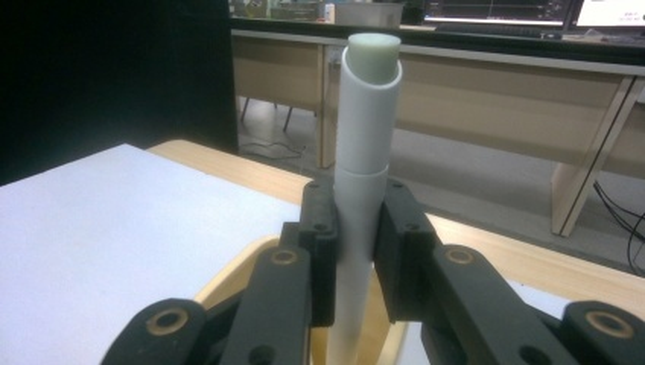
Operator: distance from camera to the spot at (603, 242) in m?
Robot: 1.54 m from the camera.
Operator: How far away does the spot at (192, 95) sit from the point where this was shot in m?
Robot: I'd say 1.30 m.
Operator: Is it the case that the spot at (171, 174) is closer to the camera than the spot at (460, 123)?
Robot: yep
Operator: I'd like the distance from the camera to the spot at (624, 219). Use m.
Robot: 1.73 m.
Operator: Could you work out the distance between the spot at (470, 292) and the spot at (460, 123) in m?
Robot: I get 1.60 m.
